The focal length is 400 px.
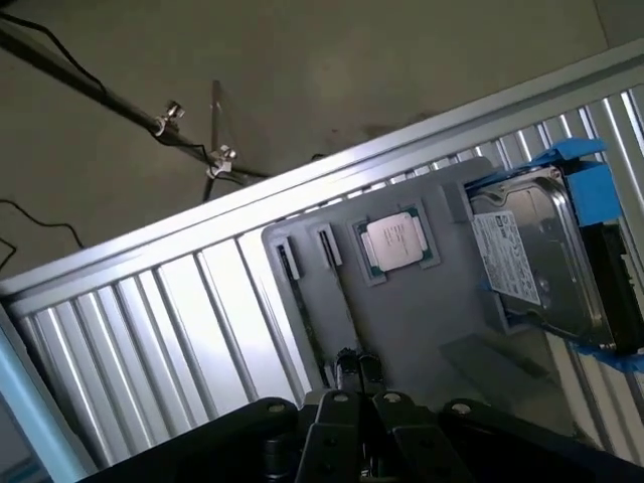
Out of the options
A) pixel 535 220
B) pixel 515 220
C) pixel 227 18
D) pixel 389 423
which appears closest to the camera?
pixel 389 423

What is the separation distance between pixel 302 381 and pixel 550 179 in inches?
9.95

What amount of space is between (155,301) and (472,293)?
0.276m

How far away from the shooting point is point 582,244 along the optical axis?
0.190 m

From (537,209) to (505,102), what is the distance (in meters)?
0.175

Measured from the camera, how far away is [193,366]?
1.149ft

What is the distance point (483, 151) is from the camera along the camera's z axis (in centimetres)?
34.5

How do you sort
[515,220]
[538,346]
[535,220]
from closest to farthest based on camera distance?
[535,220]
[515,220]
[538,346]

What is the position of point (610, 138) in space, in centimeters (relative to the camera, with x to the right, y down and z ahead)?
(25.6, -9.5, 34.7)

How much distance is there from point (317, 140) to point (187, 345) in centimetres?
96.5

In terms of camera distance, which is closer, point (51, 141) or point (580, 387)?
point (580, 387)

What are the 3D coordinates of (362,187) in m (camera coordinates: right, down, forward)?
(0.036, -0.051, 0.345)

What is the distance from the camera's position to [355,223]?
0.329 metres

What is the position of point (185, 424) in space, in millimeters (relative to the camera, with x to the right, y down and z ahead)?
(-121, 158, 350)

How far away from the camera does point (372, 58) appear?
1.219 m

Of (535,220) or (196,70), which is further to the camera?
(196,70)

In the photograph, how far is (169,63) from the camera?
1215 mm

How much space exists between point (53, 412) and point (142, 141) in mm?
1078

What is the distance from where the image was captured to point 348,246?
33.3cm

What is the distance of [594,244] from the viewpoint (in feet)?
0.620

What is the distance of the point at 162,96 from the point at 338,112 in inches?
21.53

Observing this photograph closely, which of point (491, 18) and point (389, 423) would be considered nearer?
point (389, 423)

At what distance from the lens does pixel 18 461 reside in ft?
1.026
